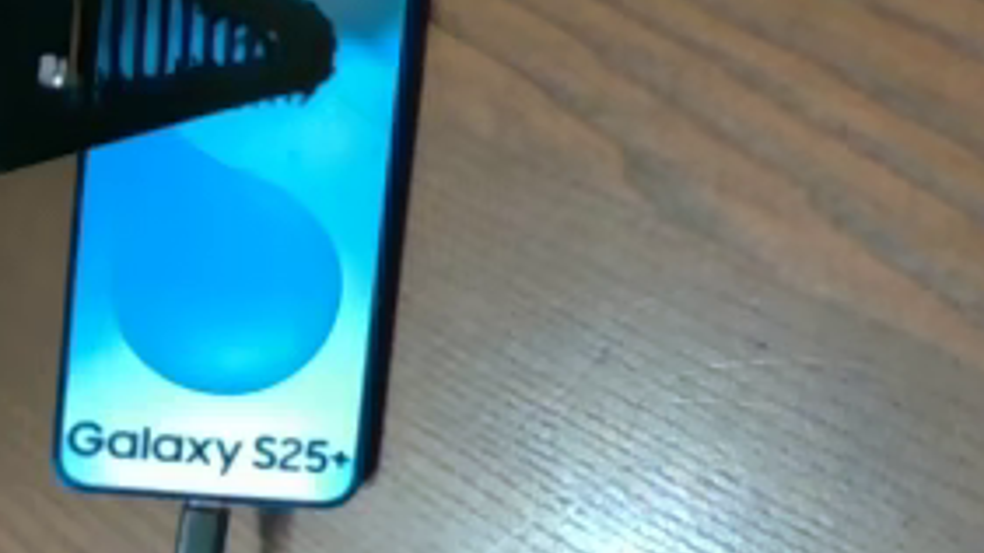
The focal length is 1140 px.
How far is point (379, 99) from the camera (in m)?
0.28
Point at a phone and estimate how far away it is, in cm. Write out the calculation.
Position in the image: (239, 229)
Opposite edges: (83, 166), (403, 202)
Size in the image = √((403 - 83)² + (202 - 166)²) = 322 px
True size ≈ 8.3 cm
Distance = focal length · true size / size in the image = 1140 · 8.3 / 322 = 29.4 cm
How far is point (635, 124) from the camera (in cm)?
26.9
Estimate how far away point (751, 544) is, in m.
0.26
